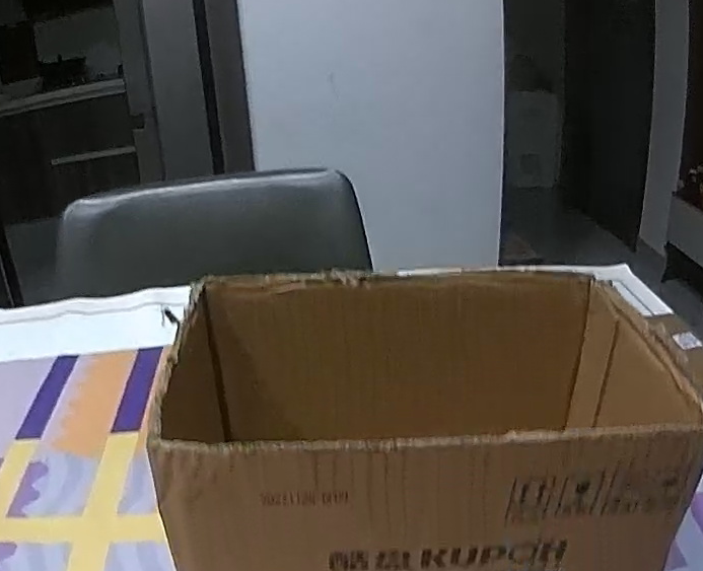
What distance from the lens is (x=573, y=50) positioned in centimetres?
321.3

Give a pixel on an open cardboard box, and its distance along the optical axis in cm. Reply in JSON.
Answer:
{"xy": [422, 523], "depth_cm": 22.7}

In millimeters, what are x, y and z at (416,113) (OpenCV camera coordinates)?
(156, -402, 1412)

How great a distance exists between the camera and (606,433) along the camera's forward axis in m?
0.213

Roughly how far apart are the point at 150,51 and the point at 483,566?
5.027 ft

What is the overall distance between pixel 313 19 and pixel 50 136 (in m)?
2.441

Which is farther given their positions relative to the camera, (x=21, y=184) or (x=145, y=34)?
(x=21, y=184)

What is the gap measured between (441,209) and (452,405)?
1178 mm

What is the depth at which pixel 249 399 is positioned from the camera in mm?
369

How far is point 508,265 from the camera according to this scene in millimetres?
1969

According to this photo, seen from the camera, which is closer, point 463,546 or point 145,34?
point 463,546

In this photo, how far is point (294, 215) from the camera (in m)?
0.742

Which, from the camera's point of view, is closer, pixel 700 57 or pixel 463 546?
pixel 463 546

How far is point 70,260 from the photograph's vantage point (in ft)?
2.307

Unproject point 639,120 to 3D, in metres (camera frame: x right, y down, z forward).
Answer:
(1.366, -0.823, 2.672)

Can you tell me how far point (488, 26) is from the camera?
1344 millimetres

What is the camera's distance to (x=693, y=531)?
1.155 ft

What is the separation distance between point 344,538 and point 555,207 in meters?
3.395
